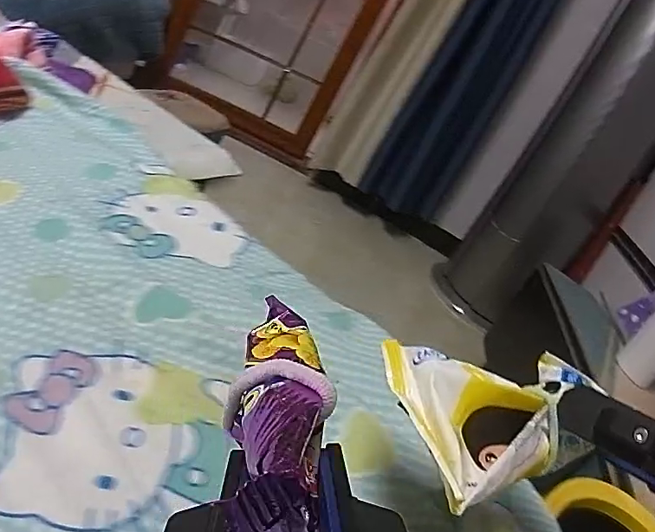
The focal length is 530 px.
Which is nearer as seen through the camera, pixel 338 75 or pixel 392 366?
pixel 392 366

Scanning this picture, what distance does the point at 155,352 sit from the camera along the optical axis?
23.0 cm

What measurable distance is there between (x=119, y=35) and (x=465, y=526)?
6.731 ft

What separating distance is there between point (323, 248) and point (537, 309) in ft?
2.58

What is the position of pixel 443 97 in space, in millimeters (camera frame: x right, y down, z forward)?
(432, -632, 1890)

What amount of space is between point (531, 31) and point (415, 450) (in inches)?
76.77

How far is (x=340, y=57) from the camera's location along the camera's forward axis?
2.18 metres

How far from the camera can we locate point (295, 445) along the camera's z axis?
98 millimetres

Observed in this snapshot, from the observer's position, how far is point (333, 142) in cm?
210.3

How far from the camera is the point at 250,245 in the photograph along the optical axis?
0.34 metres

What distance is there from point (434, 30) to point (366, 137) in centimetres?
49.8

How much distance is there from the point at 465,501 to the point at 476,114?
6.557ft

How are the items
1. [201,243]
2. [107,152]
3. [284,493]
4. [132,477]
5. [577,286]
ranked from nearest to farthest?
[284,493]
[132,477]
[201,243]
[107,152]
[577,286]

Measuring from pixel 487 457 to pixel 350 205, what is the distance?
204.7 cm

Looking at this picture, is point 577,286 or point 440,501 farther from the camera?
point 577,286

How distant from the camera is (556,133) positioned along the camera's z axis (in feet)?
5.49

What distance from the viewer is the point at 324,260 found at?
170.9 centimetres

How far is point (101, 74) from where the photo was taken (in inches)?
36.89

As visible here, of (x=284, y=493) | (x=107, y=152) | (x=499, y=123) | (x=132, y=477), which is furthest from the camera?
(x=499, y=123)

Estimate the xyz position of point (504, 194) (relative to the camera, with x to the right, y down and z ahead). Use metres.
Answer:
(0.626, -0.264, 1.814)

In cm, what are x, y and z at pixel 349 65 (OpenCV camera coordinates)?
(10.6, -86.5, 218.4)

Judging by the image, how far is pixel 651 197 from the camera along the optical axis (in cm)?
166.6

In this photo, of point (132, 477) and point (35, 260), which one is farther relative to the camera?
point (35, 260)
